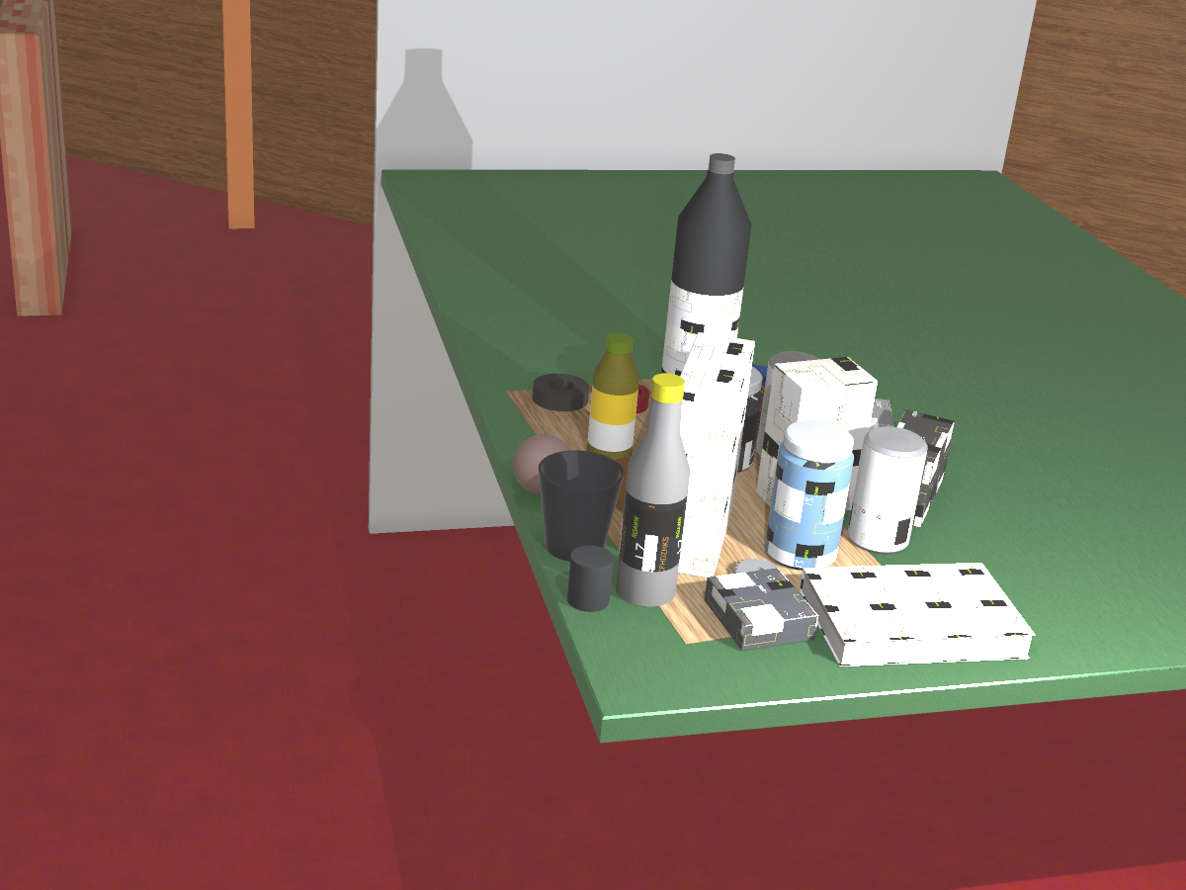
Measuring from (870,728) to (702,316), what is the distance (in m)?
1.002

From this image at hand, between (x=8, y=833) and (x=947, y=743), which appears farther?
(x=947, y=743)

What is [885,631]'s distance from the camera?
58.69 inches

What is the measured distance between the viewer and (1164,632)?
62.28 inches

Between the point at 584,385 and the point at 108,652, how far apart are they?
1127 millimetres

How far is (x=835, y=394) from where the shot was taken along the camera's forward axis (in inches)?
65.77

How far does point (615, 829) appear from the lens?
233.6 centimetres

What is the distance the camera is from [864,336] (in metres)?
2.209

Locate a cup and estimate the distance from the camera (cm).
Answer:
(574, 507), 157.2 cm

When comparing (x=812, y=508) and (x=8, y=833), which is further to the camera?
(x=8, y=833)

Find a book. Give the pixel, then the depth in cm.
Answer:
(914,614), 152.1 cm

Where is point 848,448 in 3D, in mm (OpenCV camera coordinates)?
(255, 3, 1578)

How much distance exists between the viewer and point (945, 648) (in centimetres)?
149.6

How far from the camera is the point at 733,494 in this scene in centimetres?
171.8

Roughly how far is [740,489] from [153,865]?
40.54 inches

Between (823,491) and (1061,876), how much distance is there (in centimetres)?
104.7

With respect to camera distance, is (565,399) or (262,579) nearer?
(565,399)

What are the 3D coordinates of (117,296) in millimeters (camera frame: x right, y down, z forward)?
(-1192, -373, 3957)

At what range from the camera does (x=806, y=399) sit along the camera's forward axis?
1659 millimetres
